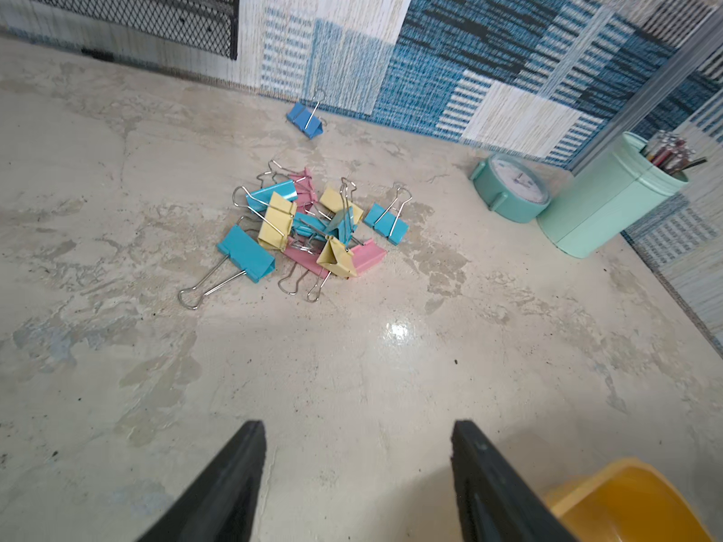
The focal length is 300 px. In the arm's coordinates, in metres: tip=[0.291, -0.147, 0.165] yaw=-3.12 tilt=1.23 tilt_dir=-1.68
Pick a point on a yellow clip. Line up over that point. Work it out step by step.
Yellow clip: pixel (335, 258)
Spot straight below the gripper: (285, 497)
Error right in the picture ≈ 0.013 m
Error up in the picture ≈ 0.169 m
Picture right, in the arm's axes = (cos(yaw), sin(yaw)) = (cos(-3.12), sin(-3.12)) = (-1.000, -0.022)
Picture up, in the arm's axes = (-sin(yaw), cos(yaw)) = (0.022, -1.000)
Move = error right · picture right + error up · picture up = 0.013 · (-1.000, -0.022) + 0.169 · (0.022, -1.000) = (-0.009, -0.169) m
Target = tip + move = (0.291, -0.147) + (-0.009, -0.169) = (0.282, -0.316) m
Distance to move = √((-0.009)² + (-0.169)²) = 0.169 m
Already lined up (within 0.02 m)? 0.169 ≥ 0.02, so no
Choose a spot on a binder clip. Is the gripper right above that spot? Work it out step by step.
Binder clip: pixel (238, 247)
Spot straight below the gripper: (285, 497)
Error right in the picture ≈ -0.075 m
Error up in the picture ≈ 0.175 m
Picture right, in the arm's axes = (cos(yaw), sin(yaw)) = (cos(-3.12), sin(-3.12)) = (-1.000, -0.022)
Picture up, in the arm's axes = (-sin(yaw), cos(yaw)) = (0.022, -1.000)
Move = error right · picture right + error up · picture up = -0.075 · (-1.000, -0.022) + 0.175 · (0.022, -1.000) = (0.079, -0.173) m
Target = tip + move = (0.291, -0.147) + (0.079, -0.173) = (0.370, -0.320) m
Distance to move = √(0.079² + (-0.173)²) = 0.190 m
Lined up (within 0.02 m)? 0.190 ≥ 0.02, so no
